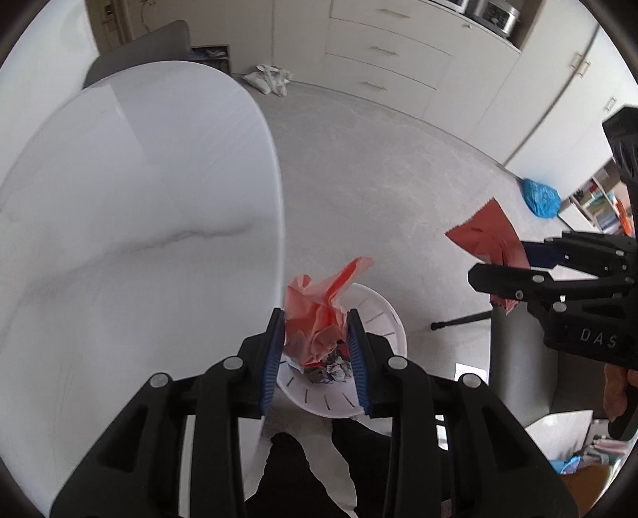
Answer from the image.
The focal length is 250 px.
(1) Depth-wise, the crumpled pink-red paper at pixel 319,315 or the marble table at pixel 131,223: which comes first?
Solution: crumpled pink-red paper
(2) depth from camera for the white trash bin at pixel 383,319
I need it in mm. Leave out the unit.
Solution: 477
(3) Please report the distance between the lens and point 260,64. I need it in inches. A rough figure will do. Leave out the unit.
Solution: 57
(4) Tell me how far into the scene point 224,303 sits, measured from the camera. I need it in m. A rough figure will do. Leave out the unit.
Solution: 0.21
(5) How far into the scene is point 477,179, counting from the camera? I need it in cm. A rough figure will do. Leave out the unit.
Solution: 141
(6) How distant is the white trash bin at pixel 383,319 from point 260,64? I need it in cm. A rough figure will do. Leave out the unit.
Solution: 199
